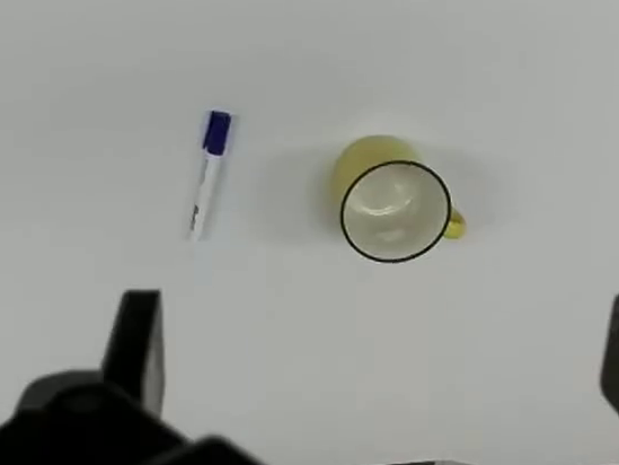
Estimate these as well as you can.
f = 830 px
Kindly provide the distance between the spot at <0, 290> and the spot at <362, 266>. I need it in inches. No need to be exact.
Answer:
About 14 in.
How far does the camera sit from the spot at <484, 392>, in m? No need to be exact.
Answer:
About 0.94 m.
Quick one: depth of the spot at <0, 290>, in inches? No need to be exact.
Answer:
About 32 in from the camera.
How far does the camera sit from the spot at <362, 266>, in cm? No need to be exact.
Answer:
Maybe 85 cm.
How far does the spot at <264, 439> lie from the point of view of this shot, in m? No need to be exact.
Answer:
0.94 m from the camera.
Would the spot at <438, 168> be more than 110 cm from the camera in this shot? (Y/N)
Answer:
N.
